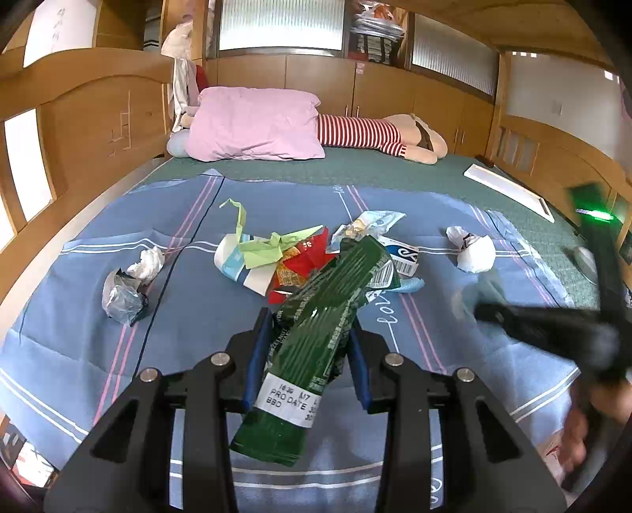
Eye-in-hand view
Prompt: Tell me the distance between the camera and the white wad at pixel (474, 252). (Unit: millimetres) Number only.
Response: 318

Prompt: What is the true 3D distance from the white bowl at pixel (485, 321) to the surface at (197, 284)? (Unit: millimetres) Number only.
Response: not in this picture

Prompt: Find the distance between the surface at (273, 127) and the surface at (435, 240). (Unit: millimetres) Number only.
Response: 652

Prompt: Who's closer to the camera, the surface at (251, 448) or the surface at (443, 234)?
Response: surface at (251, 448)

